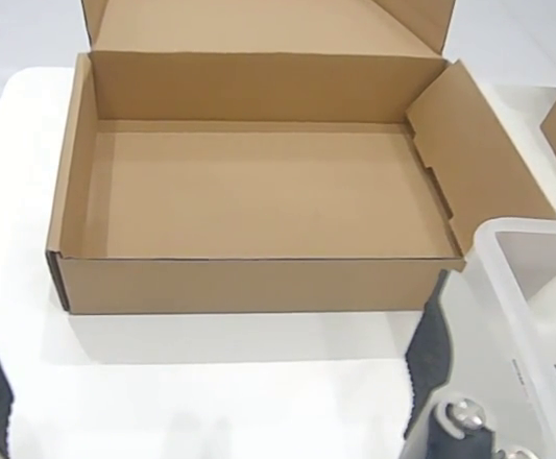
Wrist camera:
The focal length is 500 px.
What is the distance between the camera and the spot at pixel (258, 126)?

About 46.3cm.

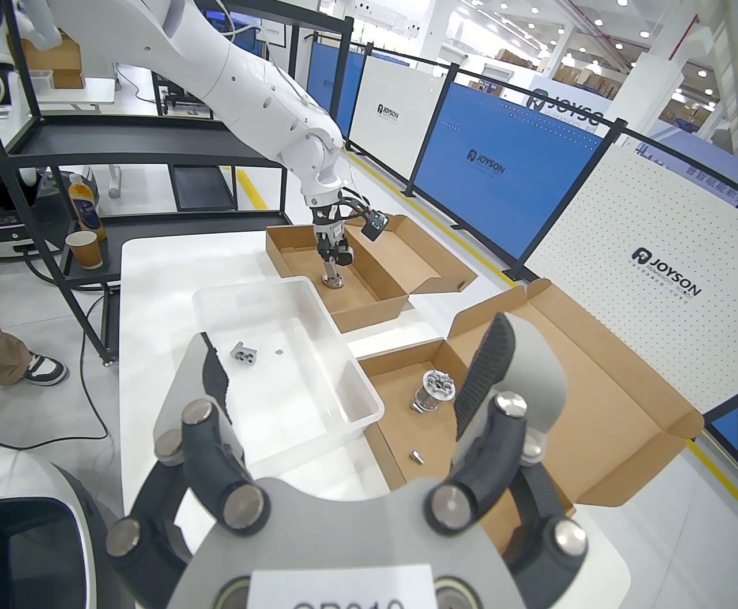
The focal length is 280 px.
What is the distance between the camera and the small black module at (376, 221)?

About 54.1cm.

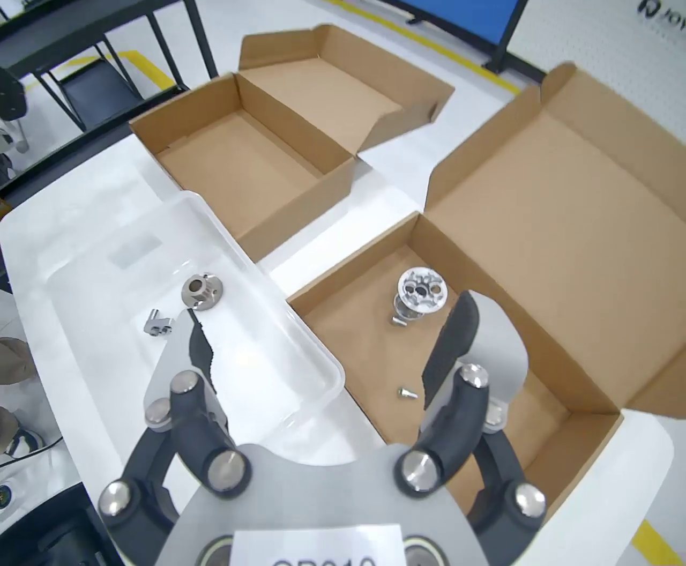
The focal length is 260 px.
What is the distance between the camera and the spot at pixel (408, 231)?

About 35.1cm.

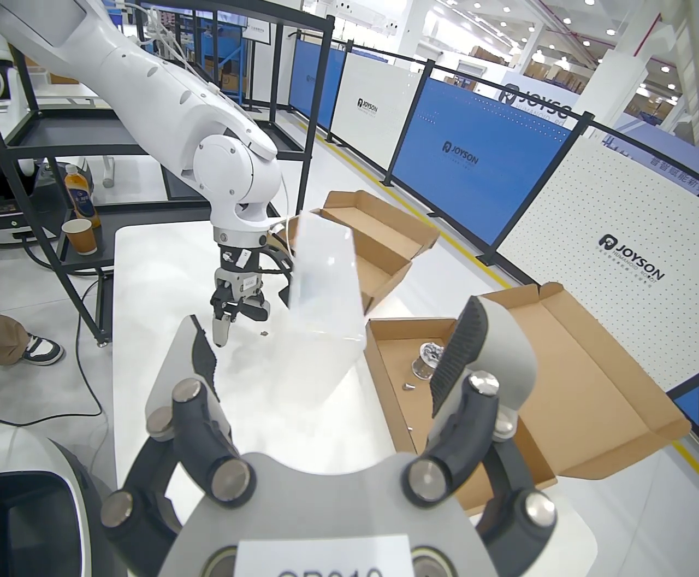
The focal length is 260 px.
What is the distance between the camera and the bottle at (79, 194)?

About 80.4cm.

